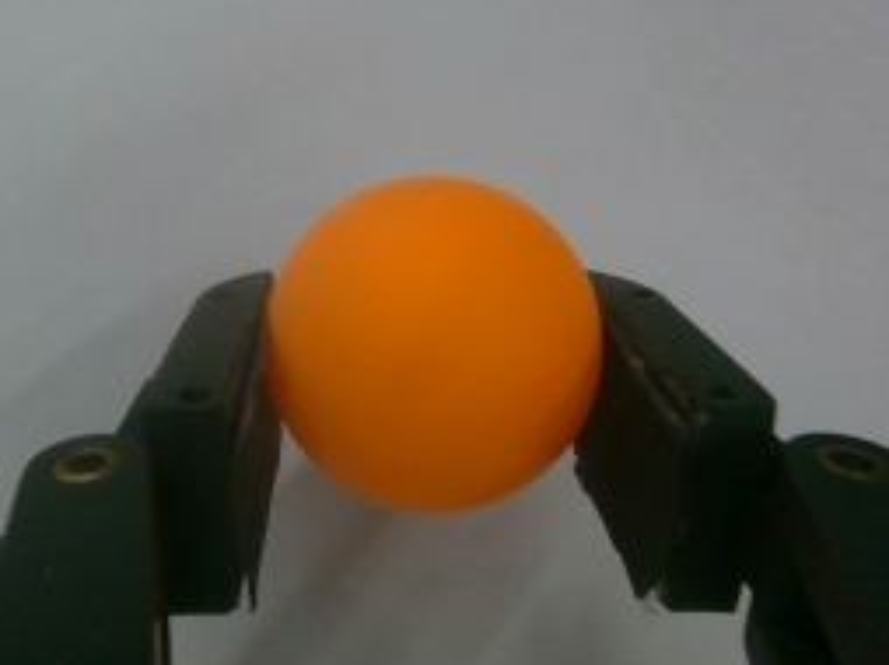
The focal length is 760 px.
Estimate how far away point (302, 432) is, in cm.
8.5
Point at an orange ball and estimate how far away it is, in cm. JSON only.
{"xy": [435, 323], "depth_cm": 7.5}
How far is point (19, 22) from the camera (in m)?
0.181
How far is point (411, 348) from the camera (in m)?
0.075
